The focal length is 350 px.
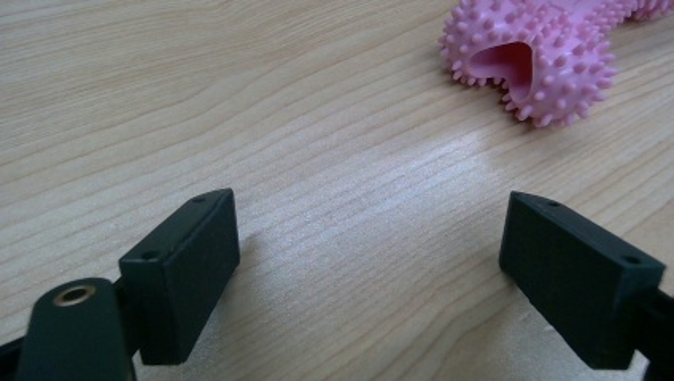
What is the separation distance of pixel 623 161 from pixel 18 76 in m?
0.233

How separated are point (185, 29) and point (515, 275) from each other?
0.161m

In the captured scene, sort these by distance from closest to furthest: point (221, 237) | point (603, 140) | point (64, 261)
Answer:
point (221, 237) < point (64, 261) < point (603, 140)

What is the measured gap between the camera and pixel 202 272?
7.2 cm

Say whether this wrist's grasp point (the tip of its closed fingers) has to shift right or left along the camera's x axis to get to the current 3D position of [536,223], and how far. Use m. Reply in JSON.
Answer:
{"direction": "right", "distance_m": 0.035}

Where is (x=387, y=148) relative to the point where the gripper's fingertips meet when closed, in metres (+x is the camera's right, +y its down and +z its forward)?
(0.008, -0.023, 0.010)

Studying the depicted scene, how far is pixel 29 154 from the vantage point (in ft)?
0.397

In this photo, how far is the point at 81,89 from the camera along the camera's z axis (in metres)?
0.135

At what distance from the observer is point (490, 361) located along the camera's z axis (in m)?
0.092

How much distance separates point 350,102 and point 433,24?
6.0 centimetres

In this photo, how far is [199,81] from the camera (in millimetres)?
138

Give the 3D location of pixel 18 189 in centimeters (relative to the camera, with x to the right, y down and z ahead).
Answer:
(-10.6, 0.0, 11.4)

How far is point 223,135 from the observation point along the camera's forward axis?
4.93 inches

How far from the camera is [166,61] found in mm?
143

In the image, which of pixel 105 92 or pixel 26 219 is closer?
pixel 26 219

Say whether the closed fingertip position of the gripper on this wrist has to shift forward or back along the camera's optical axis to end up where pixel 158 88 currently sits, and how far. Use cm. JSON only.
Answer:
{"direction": "forward", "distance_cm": 2.2}

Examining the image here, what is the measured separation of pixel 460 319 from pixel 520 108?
0.076 m

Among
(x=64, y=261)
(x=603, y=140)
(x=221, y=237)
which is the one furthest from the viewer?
(x=603, y=140)

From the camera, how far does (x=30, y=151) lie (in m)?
0.121

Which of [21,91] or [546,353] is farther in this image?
[21,91]

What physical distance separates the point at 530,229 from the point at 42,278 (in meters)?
0.134

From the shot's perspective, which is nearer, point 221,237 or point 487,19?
point 221,237

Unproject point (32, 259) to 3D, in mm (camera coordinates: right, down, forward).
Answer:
(-92, 21, 103)

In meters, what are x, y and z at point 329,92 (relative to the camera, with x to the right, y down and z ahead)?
(-0.003, -0.039, 0.136)

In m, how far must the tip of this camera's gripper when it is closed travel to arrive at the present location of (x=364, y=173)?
0.014

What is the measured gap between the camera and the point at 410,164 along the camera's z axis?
12.0 cm

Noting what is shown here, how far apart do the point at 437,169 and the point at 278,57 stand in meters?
0.080
